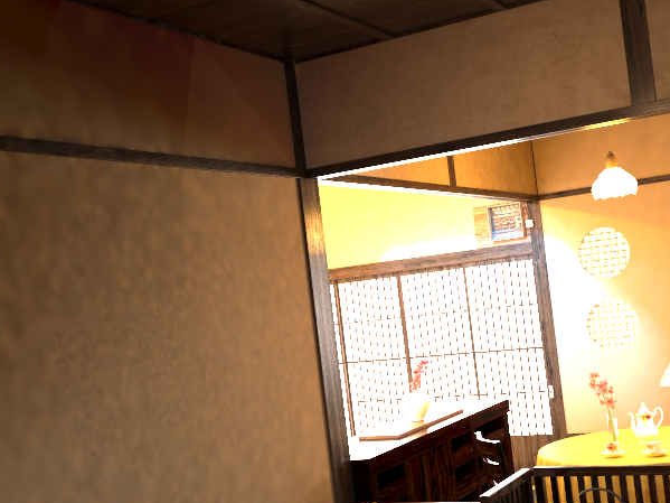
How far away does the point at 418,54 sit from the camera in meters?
4.81

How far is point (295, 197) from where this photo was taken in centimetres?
502

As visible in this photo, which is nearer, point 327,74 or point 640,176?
point 327,74

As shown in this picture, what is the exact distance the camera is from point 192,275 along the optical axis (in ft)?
13.8

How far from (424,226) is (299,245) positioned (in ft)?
13.7

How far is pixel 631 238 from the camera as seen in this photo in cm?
814

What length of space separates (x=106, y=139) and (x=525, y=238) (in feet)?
17.6

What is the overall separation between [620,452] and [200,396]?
2.91 meters

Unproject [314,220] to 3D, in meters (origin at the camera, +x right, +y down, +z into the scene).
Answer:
(-0.10, -0.16, 5.12)

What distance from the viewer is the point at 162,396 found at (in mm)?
3919

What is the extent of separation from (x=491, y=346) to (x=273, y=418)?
639cm

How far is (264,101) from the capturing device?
4.87 m

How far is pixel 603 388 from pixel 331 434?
2150 mm

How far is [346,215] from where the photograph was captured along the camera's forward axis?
9.42 metres

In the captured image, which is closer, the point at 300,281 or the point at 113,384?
the point at 113,384

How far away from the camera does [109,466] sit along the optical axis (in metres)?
3.60

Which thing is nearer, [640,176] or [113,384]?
[113,384]

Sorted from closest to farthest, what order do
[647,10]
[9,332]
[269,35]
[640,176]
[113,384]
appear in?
[9,332] < [113,384] < [647,10] < [269,35] < [640,176]

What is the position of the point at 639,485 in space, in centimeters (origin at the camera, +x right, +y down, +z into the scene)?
(132, 102, 428)

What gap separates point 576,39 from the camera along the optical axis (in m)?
4.43

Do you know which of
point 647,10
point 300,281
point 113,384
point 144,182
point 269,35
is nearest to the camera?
point 113,384

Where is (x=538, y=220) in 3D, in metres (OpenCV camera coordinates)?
(1.74, -0.27, 8.51)

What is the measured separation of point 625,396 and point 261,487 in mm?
4644
